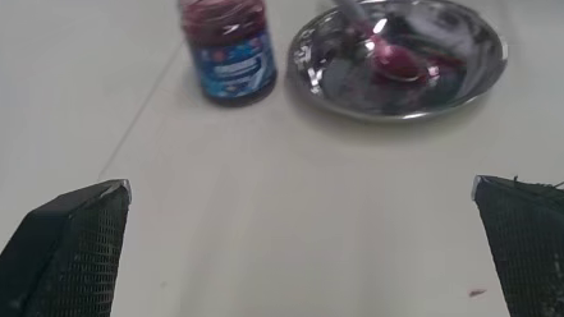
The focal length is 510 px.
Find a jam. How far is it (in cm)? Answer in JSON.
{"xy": [220, 1], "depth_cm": 31.2}
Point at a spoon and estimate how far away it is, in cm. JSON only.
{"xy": [394, 61], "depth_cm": 35.4}
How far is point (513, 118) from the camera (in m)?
0.313
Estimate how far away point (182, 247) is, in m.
0.287
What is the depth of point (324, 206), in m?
0.290
